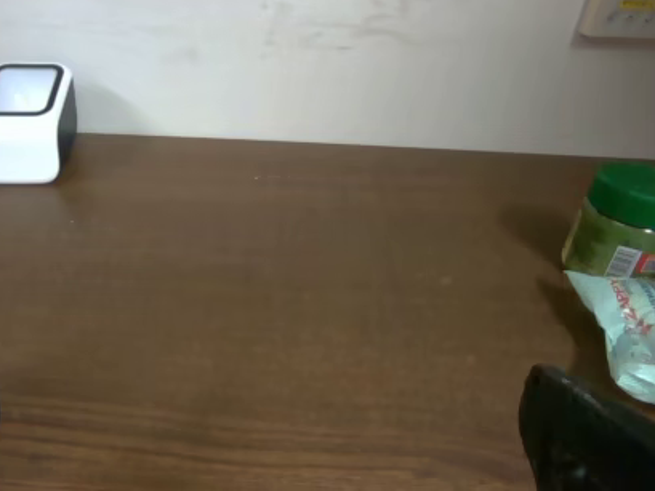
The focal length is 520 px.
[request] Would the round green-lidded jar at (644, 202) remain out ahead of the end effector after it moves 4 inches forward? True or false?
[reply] True.
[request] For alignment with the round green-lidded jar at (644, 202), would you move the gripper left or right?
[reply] right
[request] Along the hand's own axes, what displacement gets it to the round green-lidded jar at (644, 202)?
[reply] 10.4 inches right, then 2.9 inches down, then 9.7 inches forward.
